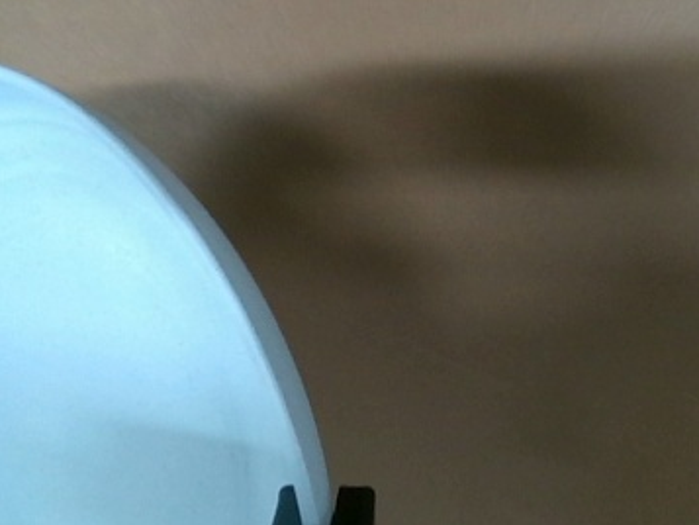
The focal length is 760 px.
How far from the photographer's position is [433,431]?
25.7 cm

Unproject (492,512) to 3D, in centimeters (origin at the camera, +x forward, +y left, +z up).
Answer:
(25.4, -4.8, -8.4)

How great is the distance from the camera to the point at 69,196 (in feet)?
0.62

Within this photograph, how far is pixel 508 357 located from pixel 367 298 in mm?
50

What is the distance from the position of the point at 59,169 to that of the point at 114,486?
88 mm

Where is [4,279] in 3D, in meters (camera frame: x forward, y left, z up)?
(0.210, 0.094, -0.005)

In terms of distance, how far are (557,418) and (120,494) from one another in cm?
13.1

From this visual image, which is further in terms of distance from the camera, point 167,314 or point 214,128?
point 214,128

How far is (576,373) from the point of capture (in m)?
0.23

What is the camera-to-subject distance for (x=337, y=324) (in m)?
0.26

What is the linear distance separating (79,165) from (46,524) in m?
0.11

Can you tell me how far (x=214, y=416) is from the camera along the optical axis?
188 mm

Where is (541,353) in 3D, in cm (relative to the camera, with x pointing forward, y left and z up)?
(23.2, -5.9, -2.8)

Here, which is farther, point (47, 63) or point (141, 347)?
point (47, 63)

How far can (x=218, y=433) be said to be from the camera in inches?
7.43

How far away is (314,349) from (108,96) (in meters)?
0.12

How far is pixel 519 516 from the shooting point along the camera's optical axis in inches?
9.86

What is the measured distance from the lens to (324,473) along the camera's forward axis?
146 millimetres

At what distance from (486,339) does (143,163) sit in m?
0.13

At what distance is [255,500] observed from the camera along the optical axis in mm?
185
